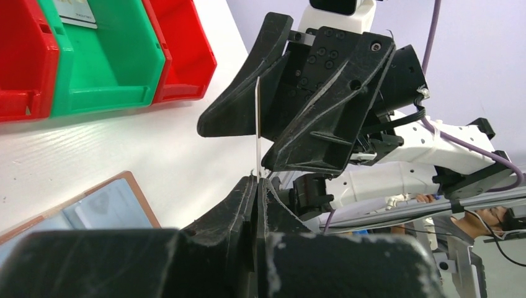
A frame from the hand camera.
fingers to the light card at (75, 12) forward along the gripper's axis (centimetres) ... 23.5
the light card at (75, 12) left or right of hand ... left
